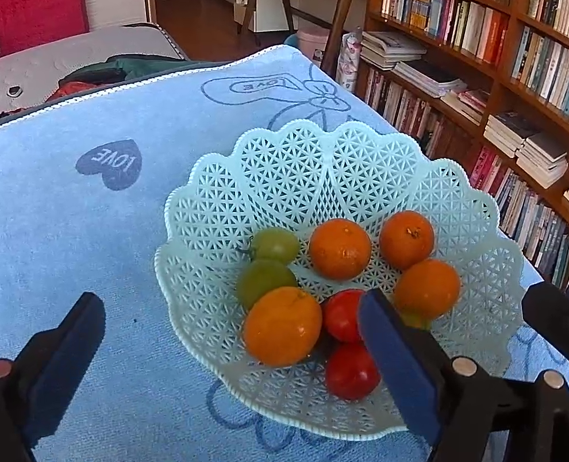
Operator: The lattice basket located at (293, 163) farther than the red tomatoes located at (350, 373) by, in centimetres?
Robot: 10.5
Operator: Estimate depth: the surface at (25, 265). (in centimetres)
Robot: 20.8
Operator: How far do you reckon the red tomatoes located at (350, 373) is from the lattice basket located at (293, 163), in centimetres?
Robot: 15.9
